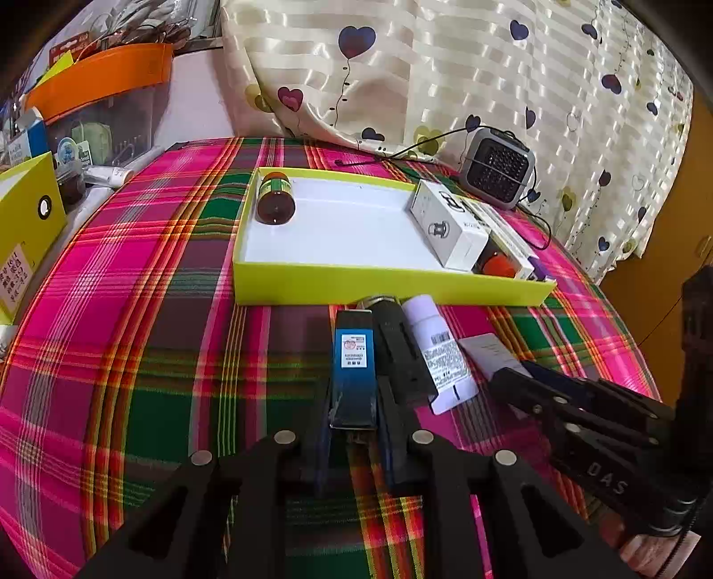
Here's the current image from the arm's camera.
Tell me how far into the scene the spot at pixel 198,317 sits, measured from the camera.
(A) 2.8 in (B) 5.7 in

(B) 5.7 in

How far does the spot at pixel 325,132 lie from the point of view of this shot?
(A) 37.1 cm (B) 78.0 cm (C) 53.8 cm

(A) 37.1 cm

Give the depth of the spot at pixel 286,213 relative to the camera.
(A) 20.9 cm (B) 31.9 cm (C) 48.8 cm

(A) 20.9 cm

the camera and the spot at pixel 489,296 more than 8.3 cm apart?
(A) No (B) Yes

(B) Yes

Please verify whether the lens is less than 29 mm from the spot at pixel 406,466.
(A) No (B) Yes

(A) No

